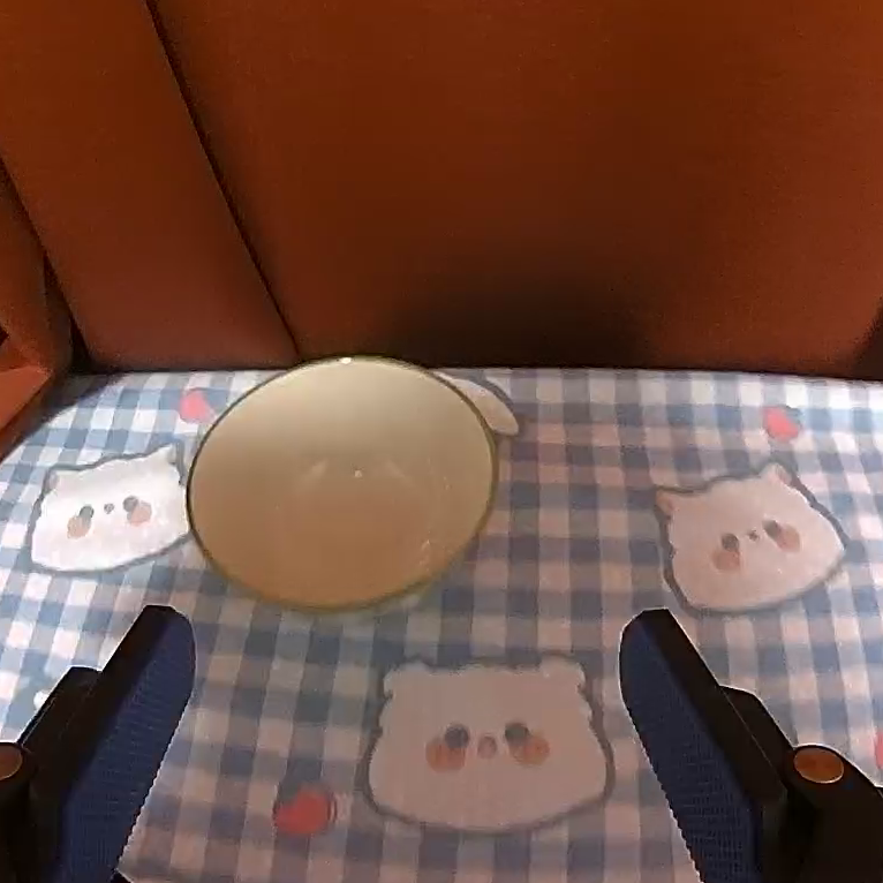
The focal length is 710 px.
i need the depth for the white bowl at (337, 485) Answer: 321 millimeters
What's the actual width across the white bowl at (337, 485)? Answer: 125 millimeters
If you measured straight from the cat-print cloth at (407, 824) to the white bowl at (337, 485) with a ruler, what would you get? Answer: 152 millimeters
